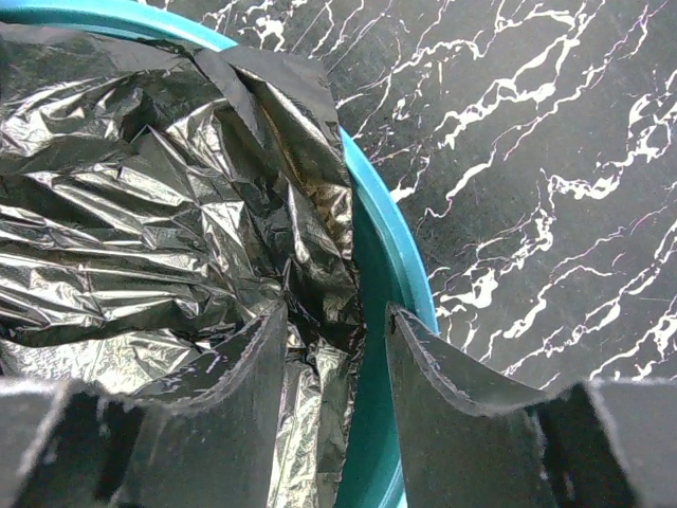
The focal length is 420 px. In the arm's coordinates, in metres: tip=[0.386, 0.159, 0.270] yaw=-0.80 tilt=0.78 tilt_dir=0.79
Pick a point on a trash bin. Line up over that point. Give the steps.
Trash bin: at (386, 254)
Where the gripper would land: (337, 312)
Error right in the picture ≈ 0.017 m
Error up in the picture ≈ 0.021 m
Picture right, in the arm's axes = (cos(yaw), sin(yaw)) = (cos(-0.80), sin(-0.80)) = (0.697, -0.717)
Picture up, in the arm's axes = (-sin(yaw), cos(yaw)) = (0.717, 0.697)
Move = error right · picture right + error up · picture up = 0.017 · (0.697, -0.717) + 0.021 · (0.717, 0.697) = (0.027, 0.002) m
Target = tip + move = (0.386, 0.159) + (0.027, 0.002) = (0.413, 0.161) m
Length of the move = √(0.027² + 0.002²) = 0.027 m
Lined up to begin with (within 0.02 m)? 0.027 ≥ 0.02, so no
